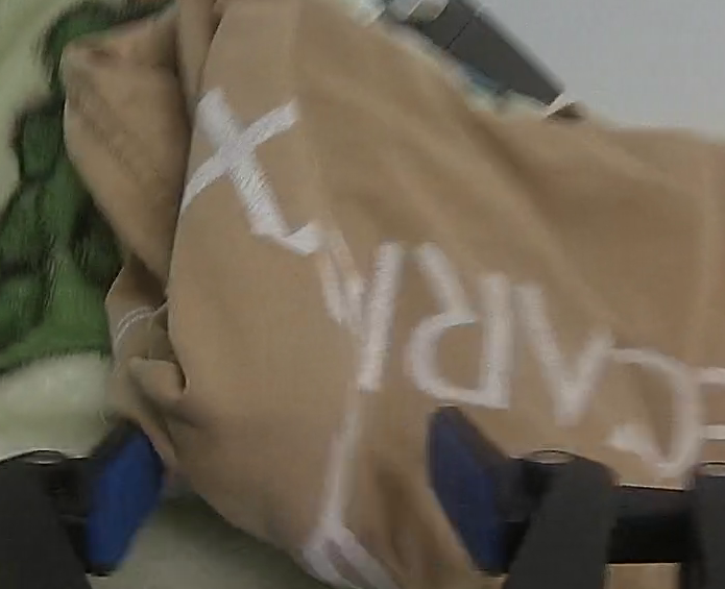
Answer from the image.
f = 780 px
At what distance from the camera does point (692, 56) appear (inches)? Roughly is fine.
16in
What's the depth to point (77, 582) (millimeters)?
71mm
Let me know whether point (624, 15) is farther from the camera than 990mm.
no
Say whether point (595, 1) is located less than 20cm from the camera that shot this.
no
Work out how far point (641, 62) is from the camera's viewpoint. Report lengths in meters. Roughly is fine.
0.43m
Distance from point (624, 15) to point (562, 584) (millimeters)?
423mm
